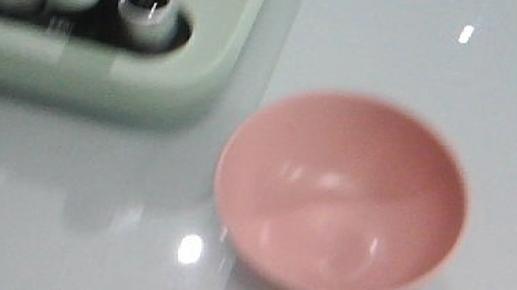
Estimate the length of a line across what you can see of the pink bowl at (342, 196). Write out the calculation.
Real span ≈ 13.2 cm
Edges: (217, 198), (466, 198)
Span in pixels = 466 - 217 = 249 px
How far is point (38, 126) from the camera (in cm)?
44.8
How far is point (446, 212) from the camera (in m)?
0.374
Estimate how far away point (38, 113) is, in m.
0.455
